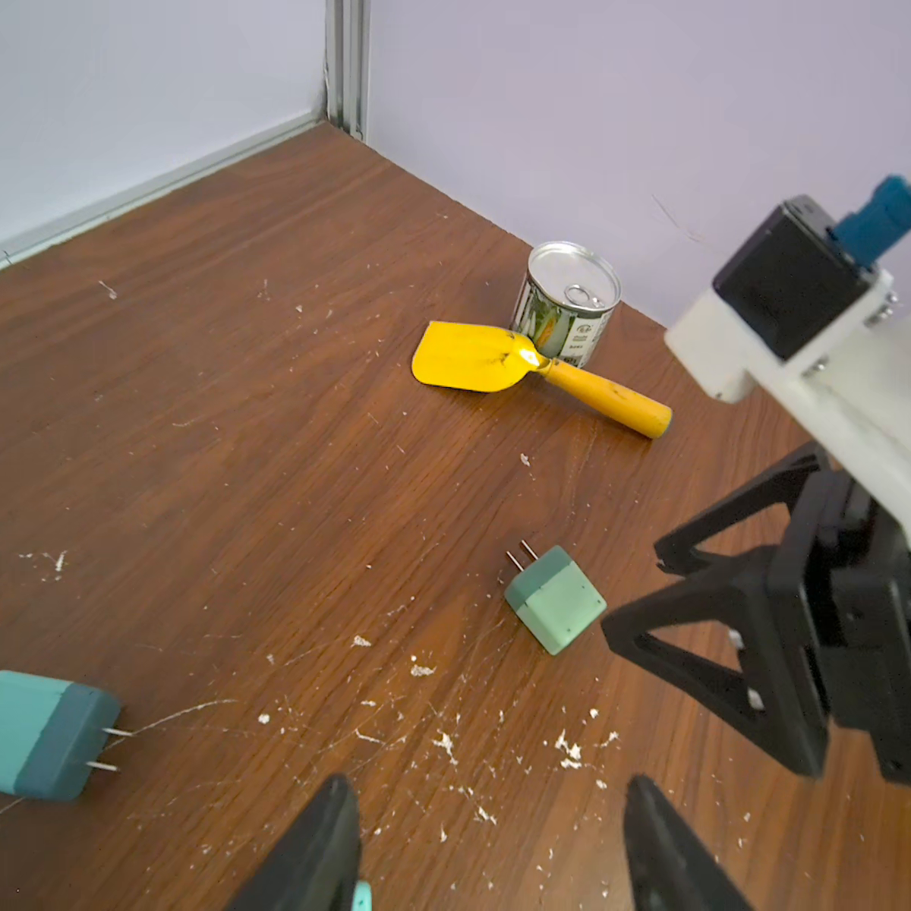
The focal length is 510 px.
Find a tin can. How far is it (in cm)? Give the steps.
Pixel: (568, 304)
Edge pixels: (539, 349), (587, 250)
Span in the image = sqrt((587 - 539)^2 + (349 - 250)^2) = 110 px
Physical span ≈ 8.7 cm
Depth = focal length * physical span / span in the image = 510 * 8.7 / 110 = 40.3 cm
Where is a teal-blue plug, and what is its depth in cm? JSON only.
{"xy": [28, 732], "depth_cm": 20.6}
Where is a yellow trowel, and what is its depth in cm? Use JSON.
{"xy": [529, 360], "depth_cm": 38.0}
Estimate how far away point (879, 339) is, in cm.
13.9
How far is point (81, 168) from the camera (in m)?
0.385
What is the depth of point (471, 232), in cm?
50.0
